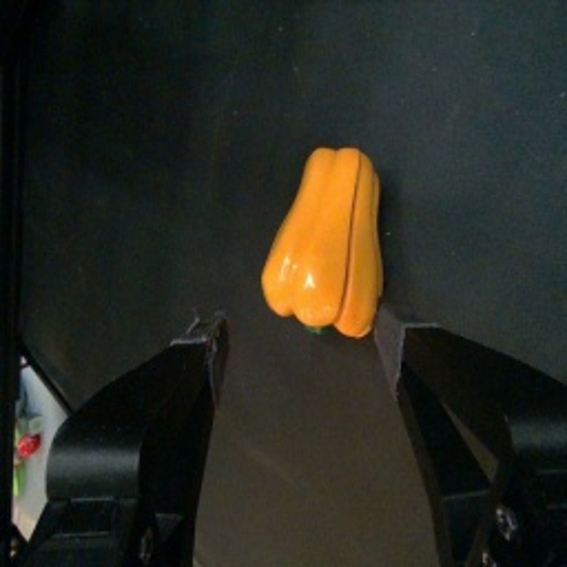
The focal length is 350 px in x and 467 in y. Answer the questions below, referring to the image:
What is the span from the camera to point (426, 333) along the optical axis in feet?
0.363

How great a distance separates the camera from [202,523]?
0.223 m

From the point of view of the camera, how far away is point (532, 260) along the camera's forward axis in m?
0.119

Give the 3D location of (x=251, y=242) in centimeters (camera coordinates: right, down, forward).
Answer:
(-1.8, -1.6, 18.4)

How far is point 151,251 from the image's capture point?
0.230 meters

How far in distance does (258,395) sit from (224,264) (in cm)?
5.7

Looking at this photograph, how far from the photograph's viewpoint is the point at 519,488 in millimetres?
70

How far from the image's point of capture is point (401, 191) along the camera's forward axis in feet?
0.463

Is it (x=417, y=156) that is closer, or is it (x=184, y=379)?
(x=184, y=379)

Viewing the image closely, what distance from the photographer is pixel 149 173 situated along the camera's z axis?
225mm

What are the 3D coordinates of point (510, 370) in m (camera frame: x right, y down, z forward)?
(0.056, 0.017, 0.086)

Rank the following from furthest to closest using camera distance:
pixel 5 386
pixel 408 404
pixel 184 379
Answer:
pixel 5 386 > pixel 408 404 > pixel 184 379

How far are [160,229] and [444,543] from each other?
0.639 feet

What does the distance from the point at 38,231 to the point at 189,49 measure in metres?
0.215

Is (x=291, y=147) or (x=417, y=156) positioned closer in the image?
(x=417, y=156)

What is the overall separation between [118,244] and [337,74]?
18.0cm

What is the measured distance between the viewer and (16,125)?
28.5 centimetres
